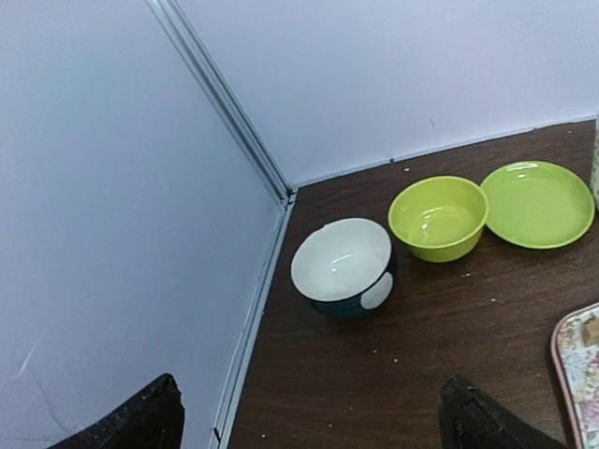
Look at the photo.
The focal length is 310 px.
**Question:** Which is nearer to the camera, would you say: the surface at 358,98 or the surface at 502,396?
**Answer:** surface at 502,396

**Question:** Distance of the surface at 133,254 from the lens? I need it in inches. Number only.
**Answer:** 11.9

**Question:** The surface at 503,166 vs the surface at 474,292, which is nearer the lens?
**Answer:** surface at 474,292

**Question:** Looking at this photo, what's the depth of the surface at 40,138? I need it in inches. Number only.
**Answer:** 8.4

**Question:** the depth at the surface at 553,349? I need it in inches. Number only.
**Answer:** 7.8

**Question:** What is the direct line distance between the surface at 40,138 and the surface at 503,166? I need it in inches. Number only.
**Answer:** 22.2

